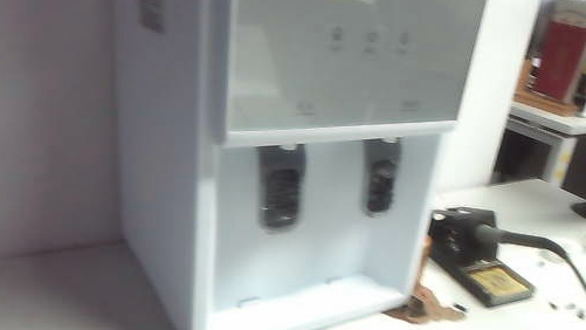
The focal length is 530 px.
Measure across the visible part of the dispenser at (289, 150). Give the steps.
Physical span ≈ 31.7 cm
Opposite edges: (121, 150), (440, 150)
Span in the image = 440 - 121 = 319 px
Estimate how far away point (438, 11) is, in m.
0.407
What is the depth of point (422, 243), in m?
0.544
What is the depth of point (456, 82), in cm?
44.9
